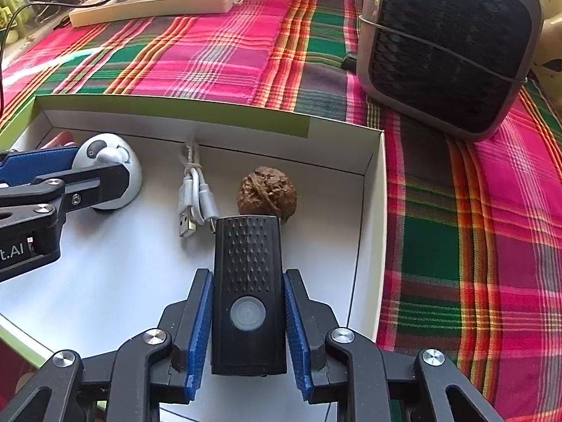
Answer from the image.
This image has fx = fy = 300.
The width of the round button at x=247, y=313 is 0.013 m.
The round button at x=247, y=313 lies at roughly 0.104 m from the camera.
